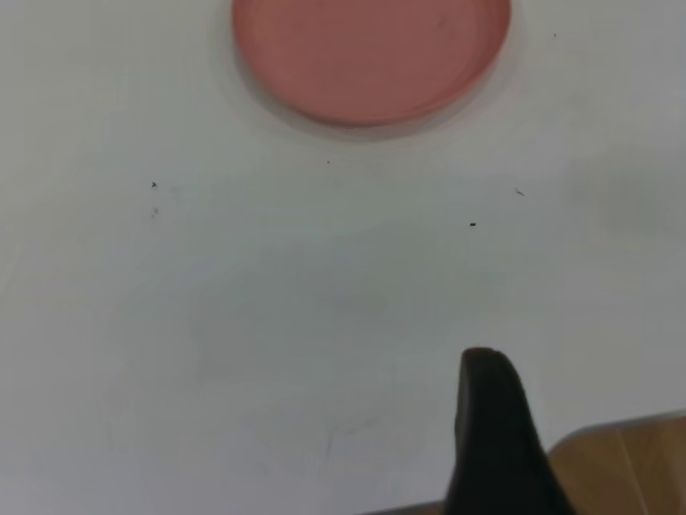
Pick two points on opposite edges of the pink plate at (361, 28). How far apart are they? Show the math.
Real span ≈ 19.4 cm
Opposite edges: (233, 29), (506, 29)
Span in pixels = 506 - 233 = 273 px
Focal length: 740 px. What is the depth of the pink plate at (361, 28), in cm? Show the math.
Distance = focal length × real span / span in pixels = 740 × 19.4 / 273 = 52.6 cm
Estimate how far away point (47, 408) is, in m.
0.43
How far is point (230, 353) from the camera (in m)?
0.44
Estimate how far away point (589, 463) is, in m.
0.41
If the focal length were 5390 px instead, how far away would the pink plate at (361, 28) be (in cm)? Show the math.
Distance = focal length × real span / span in pixels = 5390 × 19.4 / 273 = 383.0 cm
